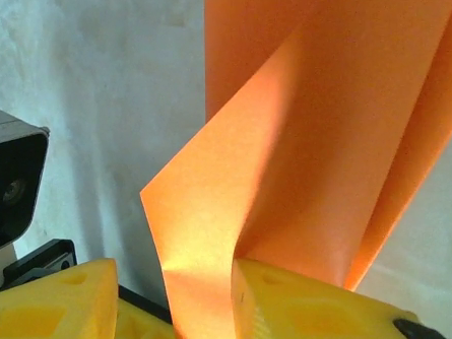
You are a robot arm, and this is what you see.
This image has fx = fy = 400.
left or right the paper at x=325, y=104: Right.
